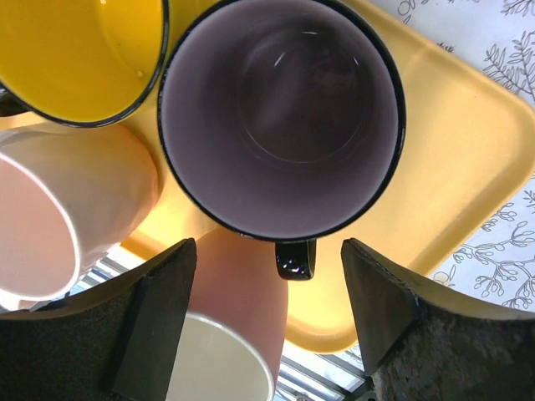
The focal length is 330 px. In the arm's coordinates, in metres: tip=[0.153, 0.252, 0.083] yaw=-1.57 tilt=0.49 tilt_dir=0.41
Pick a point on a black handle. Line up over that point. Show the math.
Black handle: at (296, 257)
Where the gripper would land: (268, 245)
Offset right in the picture ≈ 0.013 m
Offset up in the picture ≈ -0.004 m
Picture right, in the arm's axes = (cos(yaw), sin(yaw)) = (cos(-1.57), sin(-1.57)) = (0.001, -1.000)
Picture up, in the arm's axes = (-sin(yaw), cos(yaw)) = (1.000, 0.001)
Move = offset right × picture right + offset up × picture up = 0.013 × (0.001, -1.000) + (-0.004) × (1.000, 0.001) = (-0.004, -0.013) m
Goal = tip + move = (0.153, 0.252) + (-0.004, -0.013) = (0.149, 0.239) m
Distance to move = √((-0.004)² + (-0.013)²) = 0.014 m
Lined up before moving (within 0.02 m)? 0.014 < 0.02, so yes
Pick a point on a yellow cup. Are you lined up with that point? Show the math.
Yellow cup: at (75, 51)
Where the gripper would land: (268, 245)
Offset right in the picture ≈ -0.110 m
Offset up in the picture ≈ 0.082 m
Picture right, in the arm's axes = (cos(yaw), sin(yaw)) = (cos(-1.57), sin(-1.57)) = (0.001, -1.000)
Picture up, in the arm's axes = (-sin(yaw), cos(yaw)) = (1.000, 0.001)
Move = offset right × picture right + offset up × picture up = -0.110 × (0.001, -1.000) + 0.082 × (1.000, 0.001) = (0.082, 0.110) m
Goal = tip + move = (0.153, 0.252) + (0.082, 0.110) = (0.235, 0.362) m
Distance to move = √(0.082² + 0.110²) = 0.137 m
Lined up (within 0.02 m)? 0.137 ≥ 0.02, so no
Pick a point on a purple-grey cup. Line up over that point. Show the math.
Purple-grey cup: at (279, 118)
Where the gripper would land: (268, 245)
Offset right in the picture ≈ -0.007 m (measured parallel to the ground, though from here the point appears right of the landing spot)
Offset up in the picture ≈ 0.046 m
Picture right, in the arm's axes = (cos(yaw), sin(yaw)) = (cos(-1.57), sin(-1.57)) = (0.001, -1.000)
Picture up, in the arm's axes = (-sin(yaw), cos(yaw)) = (1.000, 0.001)
Move = offset right × picture right + offset up × picture up = -0.007 × (0.001, -1.000) + 0.046 × (1.000, 0.001) = (0.046, 0.007) m
Goal = tip + move = (0.153, 0.252) + (0.046, 0.007) = (0.199, 0.259) m
Distance to move = √(0.046² + 0.007²) = 0.047 m
Lined up before moving (within 0.02 m)? 0.047 ≥ 0.02, so no
